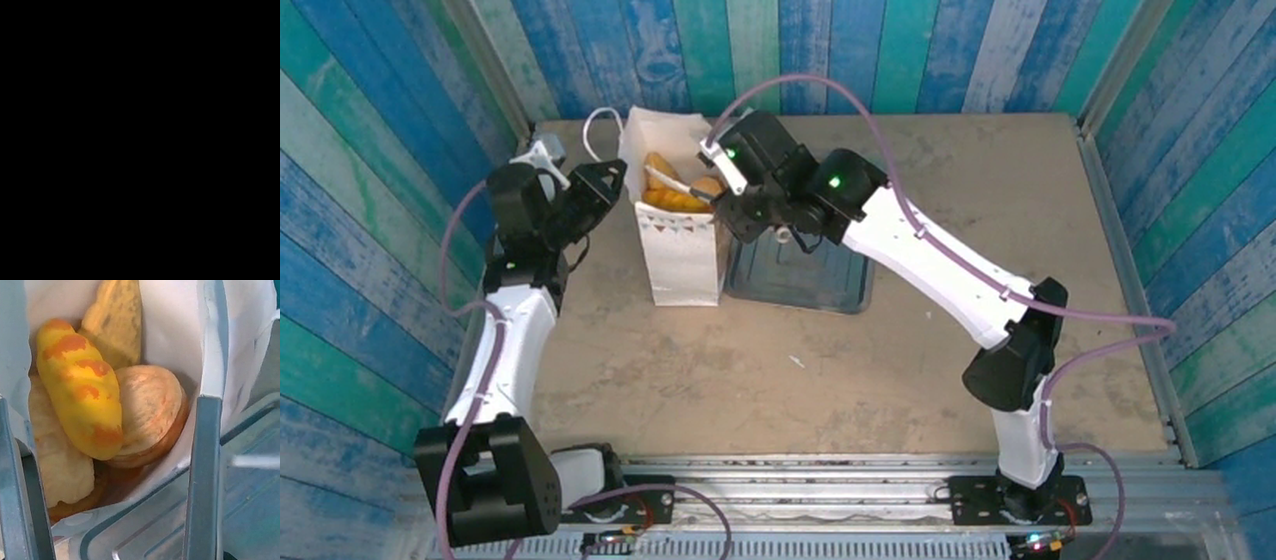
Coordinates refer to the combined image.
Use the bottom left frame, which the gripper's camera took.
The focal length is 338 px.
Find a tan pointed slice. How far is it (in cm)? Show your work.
Location: (114, 311)
Endpoints: (82, 318), (142, 318)
Size in the image = 142 − 82 = 60 px
Physical size ≈ 5.3 cm
Distance from the camera = focal length × physical size ÷ size in the image = 338 × 5.3 ÷ 60 = 29.9 cm
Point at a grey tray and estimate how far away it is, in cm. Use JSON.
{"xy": [241, 535], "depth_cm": 37.8}
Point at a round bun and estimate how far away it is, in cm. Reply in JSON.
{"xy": [148, 409], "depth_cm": 25.4}
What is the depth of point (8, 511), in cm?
8.4
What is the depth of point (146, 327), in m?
0.309
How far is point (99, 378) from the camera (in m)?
0.232
